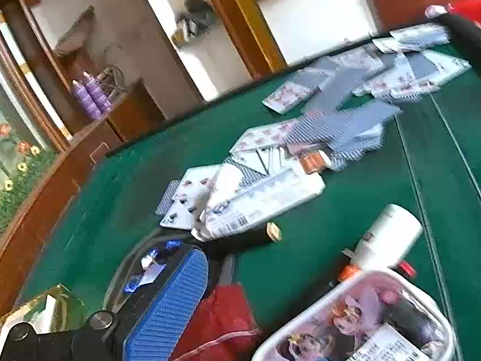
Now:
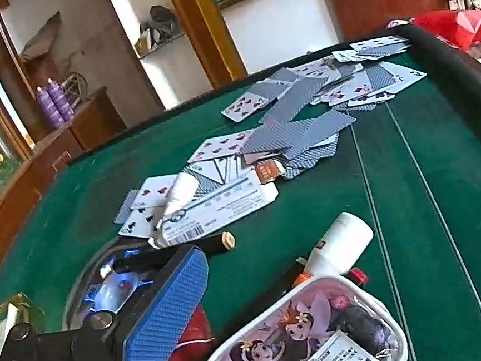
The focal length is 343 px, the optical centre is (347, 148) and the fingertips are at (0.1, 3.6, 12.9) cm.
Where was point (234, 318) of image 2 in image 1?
[280, 311]
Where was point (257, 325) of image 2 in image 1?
[306, 318]
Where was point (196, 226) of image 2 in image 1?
[239, 217]
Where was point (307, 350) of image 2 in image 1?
[355, 343]
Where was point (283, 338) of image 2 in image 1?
[331, 332]
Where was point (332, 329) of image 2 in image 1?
[380, 323]
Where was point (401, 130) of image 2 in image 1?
[446, 122]
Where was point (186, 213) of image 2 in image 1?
[229, 204]
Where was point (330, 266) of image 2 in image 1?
[377, 258]
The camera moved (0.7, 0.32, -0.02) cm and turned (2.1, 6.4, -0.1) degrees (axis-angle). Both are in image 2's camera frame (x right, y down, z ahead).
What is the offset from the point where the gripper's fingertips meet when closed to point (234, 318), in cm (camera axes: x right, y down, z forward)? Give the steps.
In image 1: (280, 311)
Lens distortion: too large to triangulate
Depth: about 21.4 cm
Right of the camera: about -8.1 cm
Down from the camera: about 12.2 cm
Offset = (right, down, depth) - fingertips = (-8.1, 12.2, 21.4) - (0.1, 3.6, 12.9) = (-8.2, 8.6, 8.5) cm
Between the fingers? no
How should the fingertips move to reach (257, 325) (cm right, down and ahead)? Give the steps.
In image 1: (306, 318)
Lens distortion: too large to triangulate
Depth: about 15.4 cm
Right of the camera: about -4.6 cm
Down from the camera: about 9.0 cm
Offset = (right, down, depth) - fingertips = (-4.6, 9.0, 15.4) - (0.1, 3.6, 12.9) = (-4.7, 5.4, 2.5) cm
Between the fingers? no
